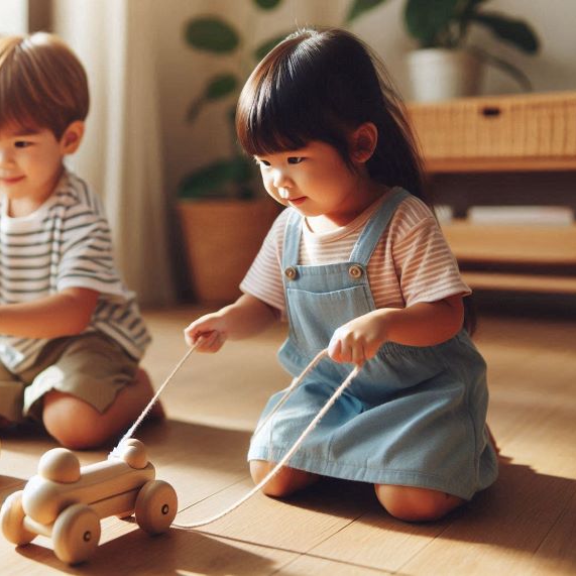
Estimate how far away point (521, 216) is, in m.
2.52
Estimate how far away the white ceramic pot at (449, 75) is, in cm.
262.1
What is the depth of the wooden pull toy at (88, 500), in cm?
91.7
